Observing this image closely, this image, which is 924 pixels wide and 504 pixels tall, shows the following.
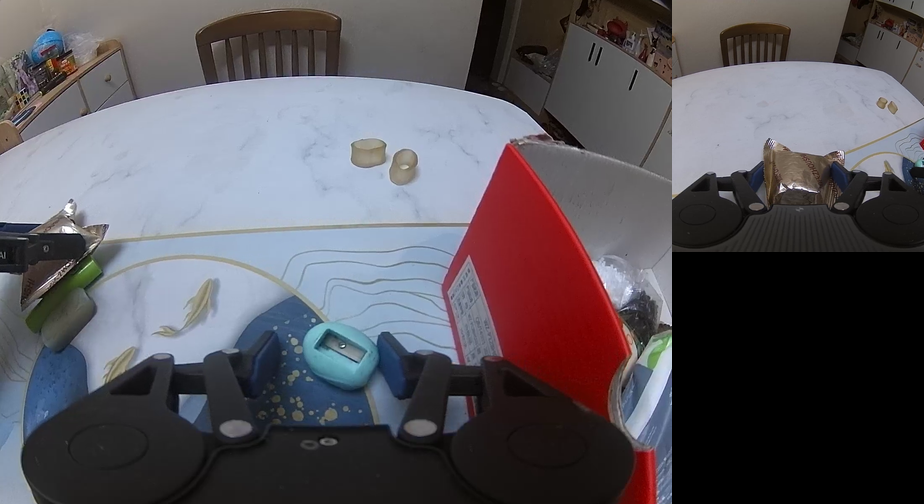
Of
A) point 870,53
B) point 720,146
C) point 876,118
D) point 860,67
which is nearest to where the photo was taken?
point 720,146

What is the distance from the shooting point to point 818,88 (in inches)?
12.28

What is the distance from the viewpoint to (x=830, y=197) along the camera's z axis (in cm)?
12.1

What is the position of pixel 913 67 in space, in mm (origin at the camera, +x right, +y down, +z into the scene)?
(1566, -804, 1390)

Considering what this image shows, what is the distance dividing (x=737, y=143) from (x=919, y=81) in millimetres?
2164

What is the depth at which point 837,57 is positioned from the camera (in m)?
2.604

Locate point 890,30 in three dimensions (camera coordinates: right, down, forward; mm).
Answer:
(1579, -1655, 1689)

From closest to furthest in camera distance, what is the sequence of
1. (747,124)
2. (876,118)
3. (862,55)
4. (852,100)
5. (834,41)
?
(747,124), (876,118), (852,100), (834,41), (862,55)

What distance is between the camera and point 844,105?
287mm

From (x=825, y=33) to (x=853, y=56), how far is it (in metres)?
1.697

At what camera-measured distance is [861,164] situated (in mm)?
196

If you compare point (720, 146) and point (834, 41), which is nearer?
point (720, 146)

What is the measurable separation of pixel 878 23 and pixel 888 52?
652mm

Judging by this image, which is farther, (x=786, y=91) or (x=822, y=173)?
(x=786, y=91)

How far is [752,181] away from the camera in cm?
10.5

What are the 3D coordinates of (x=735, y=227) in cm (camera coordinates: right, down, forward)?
(-2.5, 4.0, 4.3)

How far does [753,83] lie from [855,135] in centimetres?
22.5

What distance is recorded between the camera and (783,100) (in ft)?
0.875

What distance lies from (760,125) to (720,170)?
0.092m

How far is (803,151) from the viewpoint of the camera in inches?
7.81

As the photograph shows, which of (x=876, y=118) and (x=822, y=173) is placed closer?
(x=822, y=173)

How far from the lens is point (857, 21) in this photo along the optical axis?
2163 mm

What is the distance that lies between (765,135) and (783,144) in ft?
0.096
